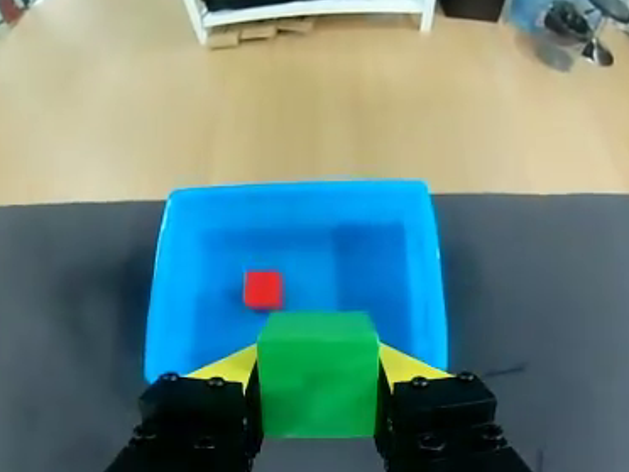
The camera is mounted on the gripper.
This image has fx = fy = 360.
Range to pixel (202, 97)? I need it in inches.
It's 56.8 in away.
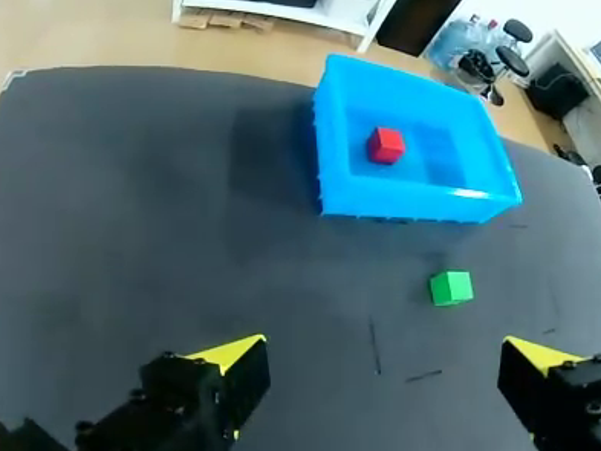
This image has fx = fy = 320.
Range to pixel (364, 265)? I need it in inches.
It's 11.7 in away.
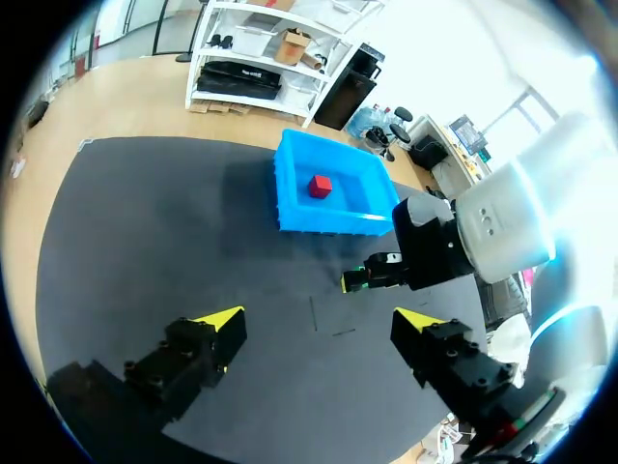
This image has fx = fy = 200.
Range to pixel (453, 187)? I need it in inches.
It's 92.8 in away.
